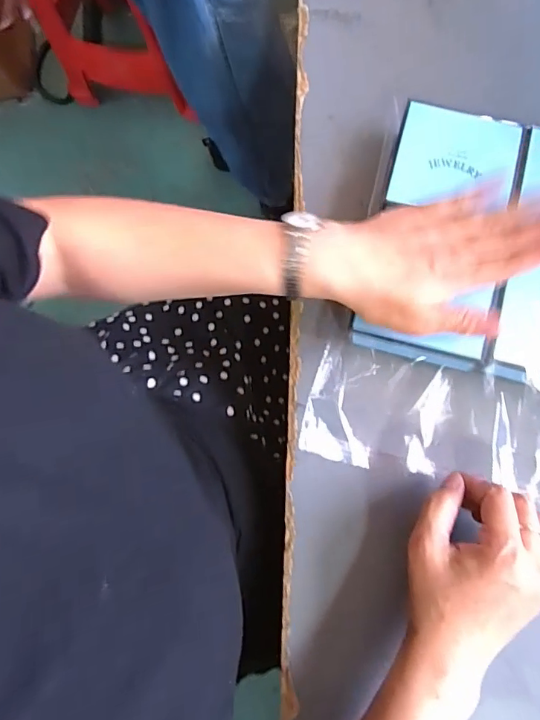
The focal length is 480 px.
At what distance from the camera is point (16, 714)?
0.505ft

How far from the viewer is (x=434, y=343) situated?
330 mm

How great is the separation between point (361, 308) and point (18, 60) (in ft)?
4.792

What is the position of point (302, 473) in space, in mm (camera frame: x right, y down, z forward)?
(31, 84, 378)

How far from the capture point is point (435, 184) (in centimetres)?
35.4

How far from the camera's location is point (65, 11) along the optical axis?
137.4 centimetres

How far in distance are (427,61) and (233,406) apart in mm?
416

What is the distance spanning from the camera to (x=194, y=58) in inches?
27.01

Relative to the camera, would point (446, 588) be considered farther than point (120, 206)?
No

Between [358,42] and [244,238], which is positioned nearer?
[244,238]

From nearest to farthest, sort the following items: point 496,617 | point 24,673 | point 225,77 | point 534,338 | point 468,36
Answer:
point 24,673 < point 496,617 < point 534,338 < point 468,36 < point 225,77

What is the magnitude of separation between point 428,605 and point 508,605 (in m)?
0.045

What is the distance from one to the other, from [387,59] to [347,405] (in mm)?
377

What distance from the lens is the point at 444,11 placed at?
45.4cm

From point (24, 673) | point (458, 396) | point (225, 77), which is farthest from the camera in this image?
point (225, 77)

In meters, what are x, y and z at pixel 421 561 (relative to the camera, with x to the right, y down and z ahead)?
(0.095, 0.120, 0.290)

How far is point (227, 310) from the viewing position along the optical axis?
599mm

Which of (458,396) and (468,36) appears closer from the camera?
(458,396)

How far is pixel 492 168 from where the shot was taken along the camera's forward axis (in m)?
0.345

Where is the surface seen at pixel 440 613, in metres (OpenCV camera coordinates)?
(0.102, 0.144, 0.277)

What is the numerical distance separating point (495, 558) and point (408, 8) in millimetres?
515

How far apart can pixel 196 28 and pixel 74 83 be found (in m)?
0.885

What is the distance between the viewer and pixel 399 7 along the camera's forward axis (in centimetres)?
45.8
